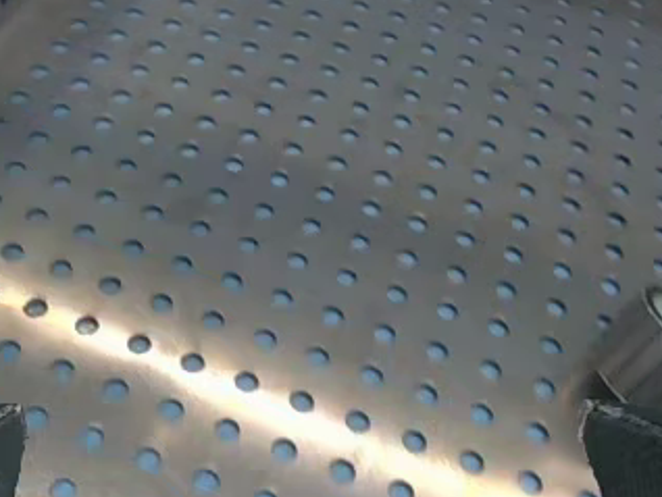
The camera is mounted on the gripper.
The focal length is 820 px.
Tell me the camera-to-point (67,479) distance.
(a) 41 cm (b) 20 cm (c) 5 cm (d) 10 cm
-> (b) 20 cm
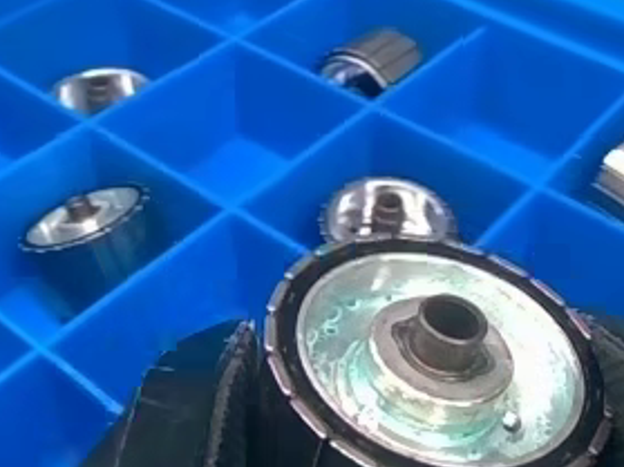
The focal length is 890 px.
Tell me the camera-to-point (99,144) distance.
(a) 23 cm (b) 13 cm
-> (a) 23 cm
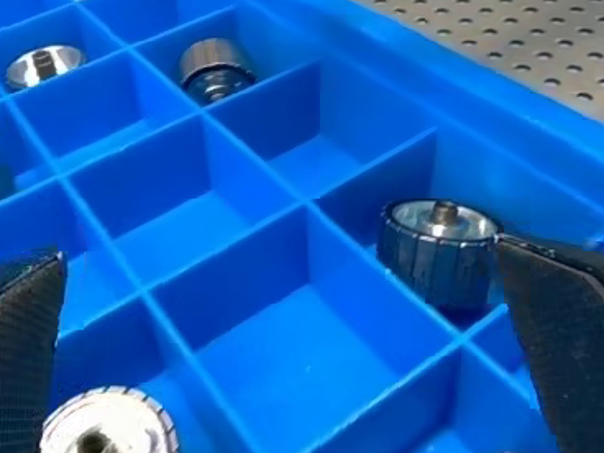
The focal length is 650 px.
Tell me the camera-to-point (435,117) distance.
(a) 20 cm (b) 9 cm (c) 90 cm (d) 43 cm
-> (a) 20 cm
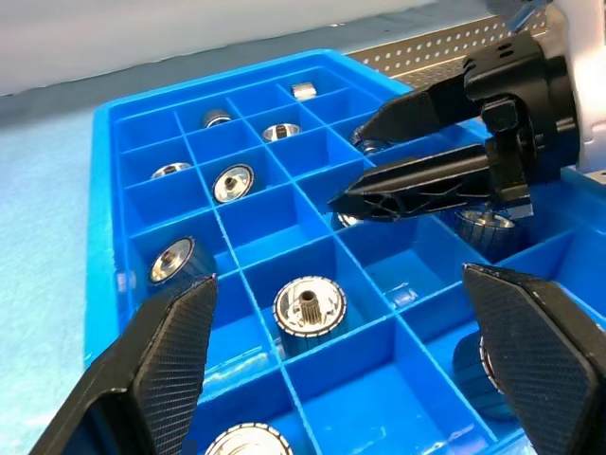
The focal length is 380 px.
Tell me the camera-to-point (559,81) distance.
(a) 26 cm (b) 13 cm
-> (b) 13 cm
